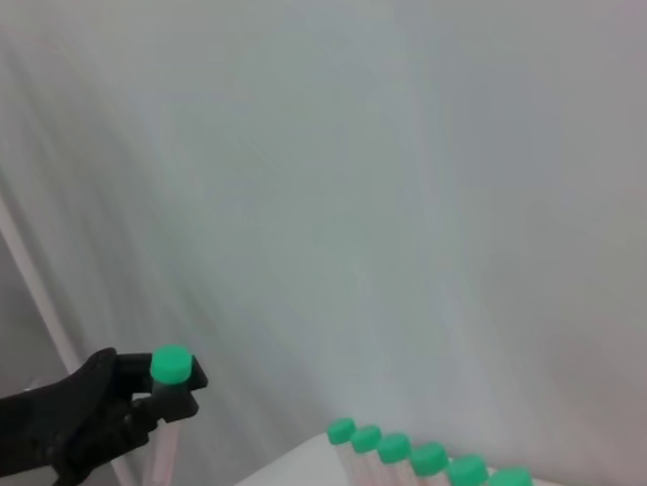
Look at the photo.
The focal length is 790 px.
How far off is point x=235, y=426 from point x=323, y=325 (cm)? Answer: 36.9
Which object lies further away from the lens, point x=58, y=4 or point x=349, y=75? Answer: point x=58, y=4
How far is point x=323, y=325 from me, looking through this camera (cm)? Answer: 83.9
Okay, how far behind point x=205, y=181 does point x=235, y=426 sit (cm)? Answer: 20.2
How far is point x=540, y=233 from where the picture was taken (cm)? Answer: 56.3
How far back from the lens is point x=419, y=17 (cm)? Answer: 58.1
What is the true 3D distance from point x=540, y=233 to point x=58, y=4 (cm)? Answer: 80.0
